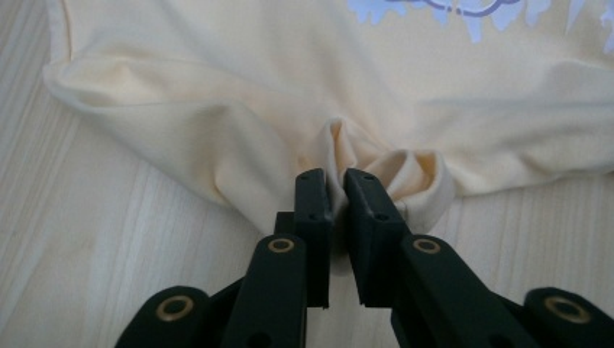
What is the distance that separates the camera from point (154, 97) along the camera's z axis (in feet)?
0.476

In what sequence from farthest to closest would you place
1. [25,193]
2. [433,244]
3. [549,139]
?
[25,193] → [549,139] → [433,244]

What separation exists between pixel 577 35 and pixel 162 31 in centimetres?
18.9

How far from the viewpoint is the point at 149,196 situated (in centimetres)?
14.8

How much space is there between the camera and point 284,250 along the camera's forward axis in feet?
0.233

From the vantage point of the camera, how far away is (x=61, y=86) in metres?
0.146

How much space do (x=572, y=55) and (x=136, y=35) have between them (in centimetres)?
20.0

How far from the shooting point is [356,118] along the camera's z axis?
0.443 ft

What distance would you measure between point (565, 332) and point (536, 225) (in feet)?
0.339

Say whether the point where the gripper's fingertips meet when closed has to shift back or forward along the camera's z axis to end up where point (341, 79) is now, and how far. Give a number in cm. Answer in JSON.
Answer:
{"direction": "forward", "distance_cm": 2.6}

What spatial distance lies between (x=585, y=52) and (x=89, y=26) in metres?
0.233

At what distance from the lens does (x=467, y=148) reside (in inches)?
4.94

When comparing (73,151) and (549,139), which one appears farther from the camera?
(73,151)

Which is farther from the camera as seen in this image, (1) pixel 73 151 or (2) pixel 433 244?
(1) pixel 73 151

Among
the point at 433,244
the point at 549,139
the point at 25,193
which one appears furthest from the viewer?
the point at 25,193

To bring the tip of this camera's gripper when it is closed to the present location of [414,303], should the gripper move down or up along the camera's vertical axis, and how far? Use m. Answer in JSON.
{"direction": "down", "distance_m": 0.020}

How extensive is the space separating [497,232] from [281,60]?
123 millimetres

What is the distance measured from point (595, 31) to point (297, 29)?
127mm

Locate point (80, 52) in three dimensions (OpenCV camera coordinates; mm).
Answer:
(-114, -61, 157)

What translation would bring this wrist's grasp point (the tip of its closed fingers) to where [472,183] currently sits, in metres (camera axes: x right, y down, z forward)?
(0.055, -0.004, 0.008)

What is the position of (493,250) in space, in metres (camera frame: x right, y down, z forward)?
(0.080, 0.033, 0.135)

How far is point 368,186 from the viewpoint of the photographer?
93mm

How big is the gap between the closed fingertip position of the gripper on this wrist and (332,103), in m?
0.046

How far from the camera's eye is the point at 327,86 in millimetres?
141

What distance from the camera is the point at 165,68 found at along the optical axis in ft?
0.480

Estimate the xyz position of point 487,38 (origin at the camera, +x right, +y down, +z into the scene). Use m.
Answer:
(0.081, -0.061, 0.140)

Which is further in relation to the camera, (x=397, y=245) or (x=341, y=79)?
(x=341, y=79)
